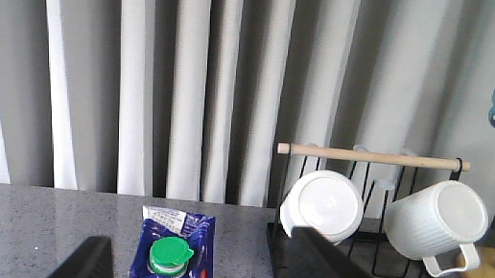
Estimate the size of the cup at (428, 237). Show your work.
True size ~ 11.5 cm
Edges: (397, 251), (486, 212)
Size in pixels = sqrt((486 - 397)**2 + (251 - 212)**2) = 97 px
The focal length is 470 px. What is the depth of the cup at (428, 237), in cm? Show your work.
Distance = focal length * true size / size in pixels = 470 * 11.5 / 97 = 55.7 cm
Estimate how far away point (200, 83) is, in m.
0.721
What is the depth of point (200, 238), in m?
0.382
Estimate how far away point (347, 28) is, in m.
0.662
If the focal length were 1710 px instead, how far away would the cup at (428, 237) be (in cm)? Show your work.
Distance = focal length * true size / size in pixels = 1710 * 11.5 / 97 = 202.7 cm
